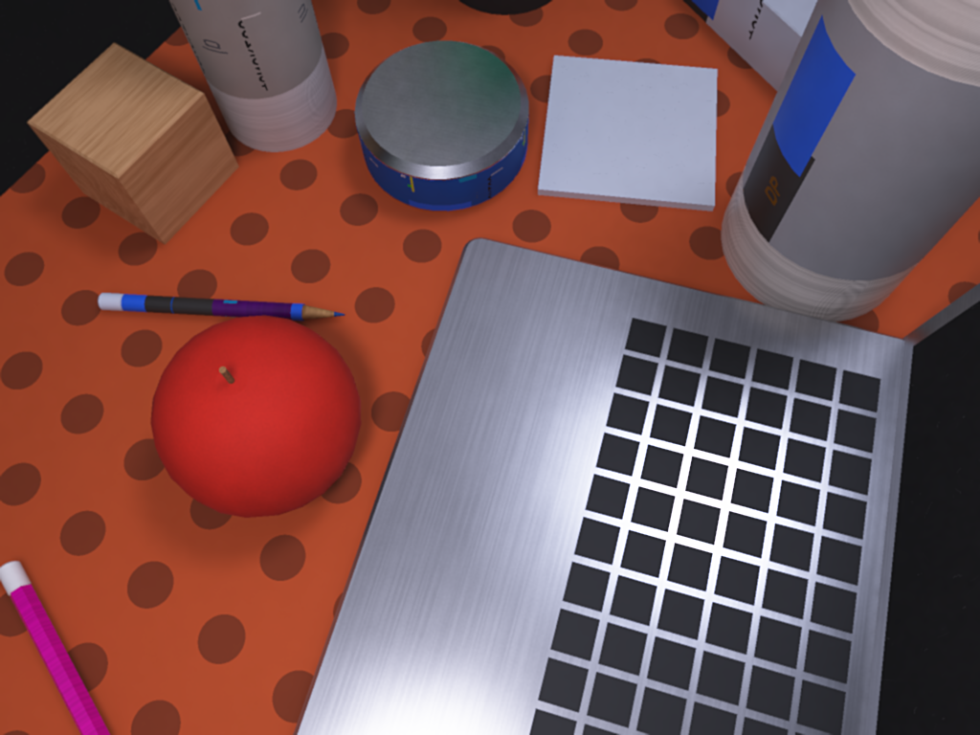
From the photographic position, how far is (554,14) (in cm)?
46.3

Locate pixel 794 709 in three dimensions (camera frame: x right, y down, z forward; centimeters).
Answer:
(11.5, 12.9, 30.8)

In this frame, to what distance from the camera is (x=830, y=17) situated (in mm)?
269

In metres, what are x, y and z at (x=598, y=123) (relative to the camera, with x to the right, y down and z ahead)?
(0.057, -0.127, 0.426)

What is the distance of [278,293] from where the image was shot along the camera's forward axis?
1.297 feet

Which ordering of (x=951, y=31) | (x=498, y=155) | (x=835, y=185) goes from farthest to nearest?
(x=498, y=155), (x=835, y=185), (x=951, y=31)

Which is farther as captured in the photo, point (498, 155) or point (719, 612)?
point (498, 155)

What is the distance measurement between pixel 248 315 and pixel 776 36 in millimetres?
299

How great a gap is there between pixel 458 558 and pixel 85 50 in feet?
2.094

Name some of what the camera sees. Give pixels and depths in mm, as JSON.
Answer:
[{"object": "can", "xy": [443, 124], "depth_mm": 390}, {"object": "tile", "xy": [631, 133], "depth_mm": 424}]

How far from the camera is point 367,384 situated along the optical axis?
37.6 centimetres

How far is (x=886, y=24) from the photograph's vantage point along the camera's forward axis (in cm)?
24.5

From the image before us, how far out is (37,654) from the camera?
1.087ft

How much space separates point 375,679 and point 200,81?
327mm

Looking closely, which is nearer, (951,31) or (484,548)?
(951,31)

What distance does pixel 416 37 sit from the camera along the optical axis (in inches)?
18.03

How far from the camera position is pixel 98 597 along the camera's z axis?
340mm

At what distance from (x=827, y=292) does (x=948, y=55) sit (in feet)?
0.445
